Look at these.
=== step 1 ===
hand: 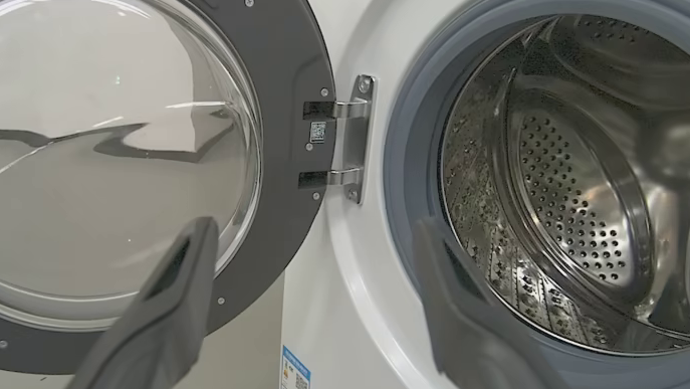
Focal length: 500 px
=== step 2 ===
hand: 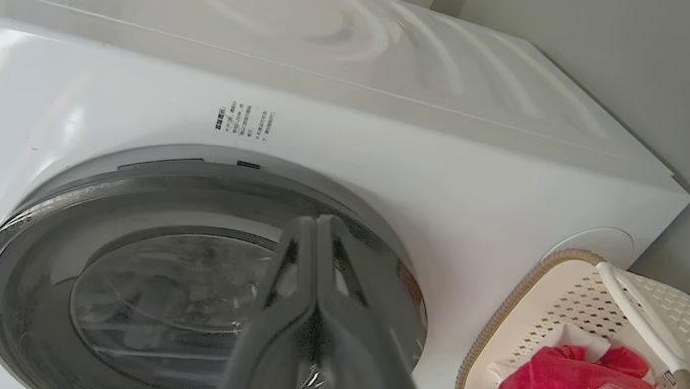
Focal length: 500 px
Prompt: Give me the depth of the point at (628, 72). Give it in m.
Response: The picture puts the point at (628, 72) at a depth of 0.685 m.

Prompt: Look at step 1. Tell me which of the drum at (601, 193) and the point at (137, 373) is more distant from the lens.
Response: Between the drum at (601, 193) and the point at (137, 373), the greater distance from the camera belongs to the drum at (601, 193).

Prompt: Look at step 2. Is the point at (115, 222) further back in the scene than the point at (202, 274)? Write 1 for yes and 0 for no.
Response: 0

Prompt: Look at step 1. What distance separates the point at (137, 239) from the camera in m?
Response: Seen from the camera, the point at (137, 239) lies at a depth of 0.439 m.

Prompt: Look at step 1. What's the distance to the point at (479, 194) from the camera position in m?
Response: The depth at the point at (479, 194) is 0.782 m.

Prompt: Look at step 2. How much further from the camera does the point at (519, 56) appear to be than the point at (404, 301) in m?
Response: Along the optical axis, the point at (519, 56) is offset behind the point at (404, 301) by 0.260 m.

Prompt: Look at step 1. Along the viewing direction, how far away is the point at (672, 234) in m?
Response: Measured from the camera, the point at (672, 234) is 0.678 m away.

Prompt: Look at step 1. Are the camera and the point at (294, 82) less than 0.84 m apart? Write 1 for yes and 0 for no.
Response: 1

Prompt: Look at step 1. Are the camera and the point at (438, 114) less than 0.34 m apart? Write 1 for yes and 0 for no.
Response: 0

